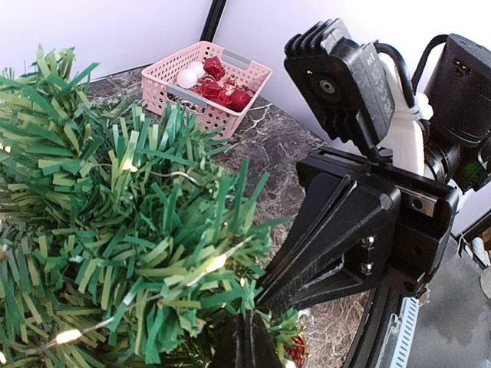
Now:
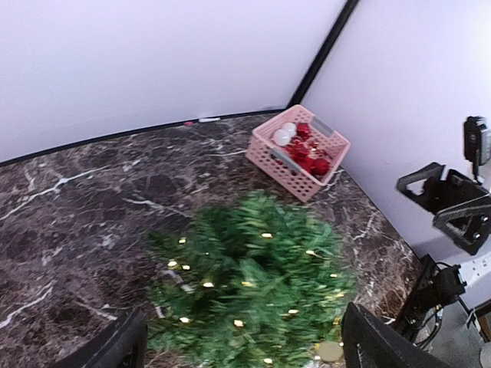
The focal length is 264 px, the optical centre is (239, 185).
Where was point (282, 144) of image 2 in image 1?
[189, 86]
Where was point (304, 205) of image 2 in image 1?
[225, 149]
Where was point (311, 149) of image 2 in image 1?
[228, 86]
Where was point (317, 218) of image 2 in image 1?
[246, 160]
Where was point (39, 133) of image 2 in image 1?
out of view
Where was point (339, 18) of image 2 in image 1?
out of view
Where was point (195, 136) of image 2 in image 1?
hidden
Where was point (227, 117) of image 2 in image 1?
[123, 72]
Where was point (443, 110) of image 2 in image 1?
[378, 13]
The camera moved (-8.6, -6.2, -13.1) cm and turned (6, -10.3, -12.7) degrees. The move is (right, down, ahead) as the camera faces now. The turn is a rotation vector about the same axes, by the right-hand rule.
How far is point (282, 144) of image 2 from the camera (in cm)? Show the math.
Same point in image 1: (189, 86)
Lens distortion: too large to triangulate
Depth ≈ 72.7 cm
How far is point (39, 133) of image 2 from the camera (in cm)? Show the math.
Same point in image 1: out of view, so can't triangulate
Depth ≈ 44.2 cm
